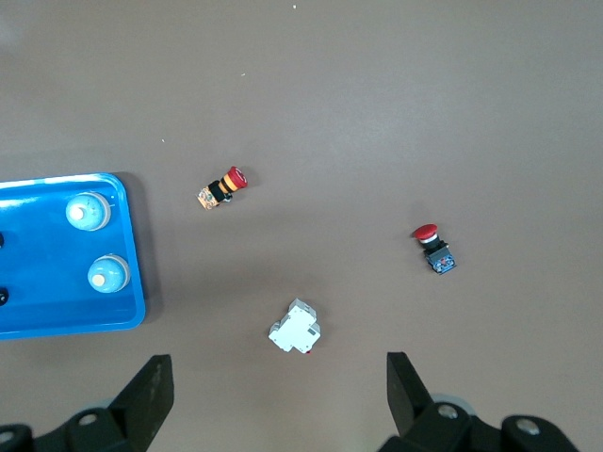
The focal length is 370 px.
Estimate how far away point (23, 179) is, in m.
0.605
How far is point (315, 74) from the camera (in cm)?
56.7
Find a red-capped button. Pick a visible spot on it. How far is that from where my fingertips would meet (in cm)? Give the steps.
Where the fingertips would meet: pixel (279, 360), depth ≈ 16.4 cm
Red-capped button: pixel (426, 231), depth ≈ 57.6 cm
Ahead = object depth - fingertip depth = 57.6 - 16.4 = 41.2 cm
Right of the fingertips ≈ 20.5 cm
Down from the fingertips ≈ -5.4 cm
Straight-line distance = √(ahead² + right² + down²) = √(41.2² + 20.5² + (-5.4)²) = 46.3 cm
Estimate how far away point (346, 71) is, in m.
0.565
